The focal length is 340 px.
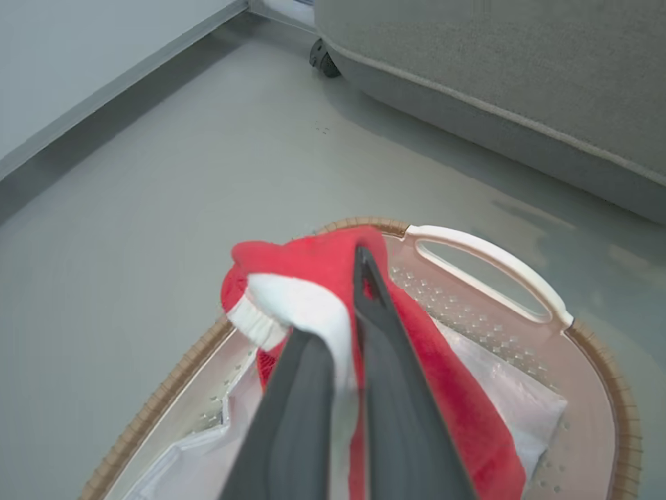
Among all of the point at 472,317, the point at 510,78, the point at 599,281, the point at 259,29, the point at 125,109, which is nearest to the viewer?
the point at 472,317

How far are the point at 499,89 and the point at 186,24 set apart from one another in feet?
1.676

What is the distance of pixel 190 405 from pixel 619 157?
16.72 inches

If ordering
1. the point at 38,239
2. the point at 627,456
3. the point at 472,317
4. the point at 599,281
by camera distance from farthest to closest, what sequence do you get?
the point at 38,239 → the point at 599,281 → the point at 472,317 → the point at 627,456

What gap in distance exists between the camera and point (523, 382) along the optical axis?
242 millimetres

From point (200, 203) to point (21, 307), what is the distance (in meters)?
0.251

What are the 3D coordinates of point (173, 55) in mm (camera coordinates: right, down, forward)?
(-269, -329, 574)

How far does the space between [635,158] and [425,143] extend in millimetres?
259

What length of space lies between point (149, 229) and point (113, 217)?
0.194 ft

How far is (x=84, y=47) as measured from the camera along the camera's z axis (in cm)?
45.7

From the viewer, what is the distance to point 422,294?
0.281 meters

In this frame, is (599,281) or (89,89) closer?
(599,281)

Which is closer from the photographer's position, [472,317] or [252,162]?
[472,317]

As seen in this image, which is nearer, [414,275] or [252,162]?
[414,275]

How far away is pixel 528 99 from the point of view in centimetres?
31.9

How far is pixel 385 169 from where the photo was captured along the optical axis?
48.2 centimetres

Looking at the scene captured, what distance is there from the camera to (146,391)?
13.76 inches

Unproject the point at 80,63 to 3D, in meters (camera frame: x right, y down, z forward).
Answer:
(-0.350, -0.259, 0.463)

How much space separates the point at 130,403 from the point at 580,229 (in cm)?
57.2

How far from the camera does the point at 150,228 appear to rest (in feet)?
1.467

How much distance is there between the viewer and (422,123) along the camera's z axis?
51.7 centimetres

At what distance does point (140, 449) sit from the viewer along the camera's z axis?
213mm

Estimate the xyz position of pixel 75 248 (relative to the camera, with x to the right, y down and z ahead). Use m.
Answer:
(-0.337, -0.002, 0.436)
